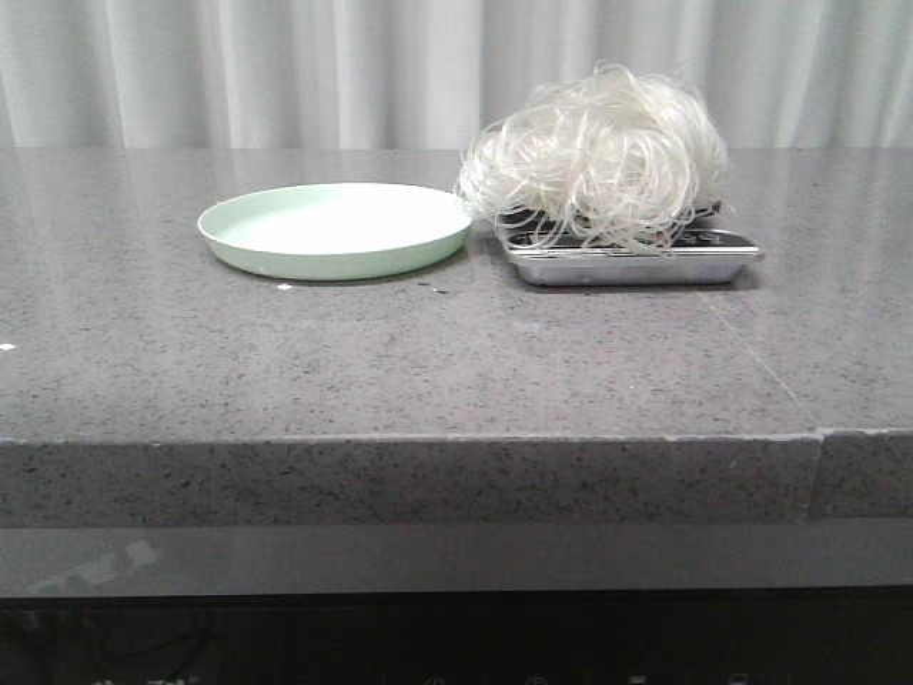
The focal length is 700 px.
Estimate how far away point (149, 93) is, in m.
0.829
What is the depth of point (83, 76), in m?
0.874
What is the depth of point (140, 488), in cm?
26.6
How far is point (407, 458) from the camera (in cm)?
26.2
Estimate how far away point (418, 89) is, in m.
0.862
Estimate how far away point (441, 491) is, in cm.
26.8
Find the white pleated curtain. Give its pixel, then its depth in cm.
(76, 74), 86.5 cm
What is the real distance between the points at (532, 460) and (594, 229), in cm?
15.9
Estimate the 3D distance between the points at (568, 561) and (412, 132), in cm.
70.1
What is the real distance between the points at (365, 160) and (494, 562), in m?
0.644
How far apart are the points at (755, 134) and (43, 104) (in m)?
0.876
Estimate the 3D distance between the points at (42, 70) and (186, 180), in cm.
19.8
